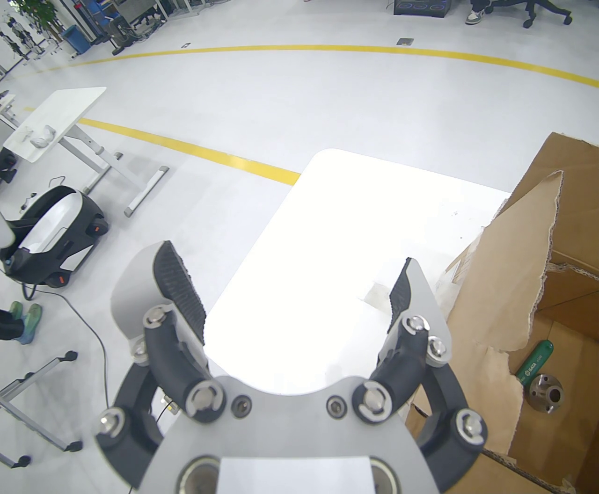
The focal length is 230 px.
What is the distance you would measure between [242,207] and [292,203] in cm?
86.3

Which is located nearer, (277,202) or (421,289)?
(421,289)

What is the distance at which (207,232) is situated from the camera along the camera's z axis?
1.344 metres

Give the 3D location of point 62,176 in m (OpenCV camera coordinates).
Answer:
(-2.282, -0.718, 2.061)

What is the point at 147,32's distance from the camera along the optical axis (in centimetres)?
318.0

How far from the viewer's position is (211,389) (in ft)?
0.206

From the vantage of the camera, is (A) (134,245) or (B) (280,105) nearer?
(A) (134,245)

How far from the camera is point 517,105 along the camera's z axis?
122.9 centimetres

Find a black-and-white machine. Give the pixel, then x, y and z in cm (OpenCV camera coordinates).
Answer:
(50,233), at (-148.2, -9.4, 127.5)

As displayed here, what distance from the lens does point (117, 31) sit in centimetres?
309.5

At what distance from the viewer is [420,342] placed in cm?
8.0

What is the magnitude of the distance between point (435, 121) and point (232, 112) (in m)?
1.476

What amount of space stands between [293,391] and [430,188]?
503mm

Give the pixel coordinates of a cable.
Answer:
(90, 327)

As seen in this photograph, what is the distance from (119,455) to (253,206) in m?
1.335

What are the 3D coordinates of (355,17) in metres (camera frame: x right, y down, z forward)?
(0.619, -2.259, 2.024)

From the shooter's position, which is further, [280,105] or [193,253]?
[280,105]

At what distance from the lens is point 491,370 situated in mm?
150

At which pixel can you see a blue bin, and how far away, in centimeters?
(77, 38), 370.2 centimeters

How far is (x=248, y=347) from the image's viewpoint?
17.45 inches
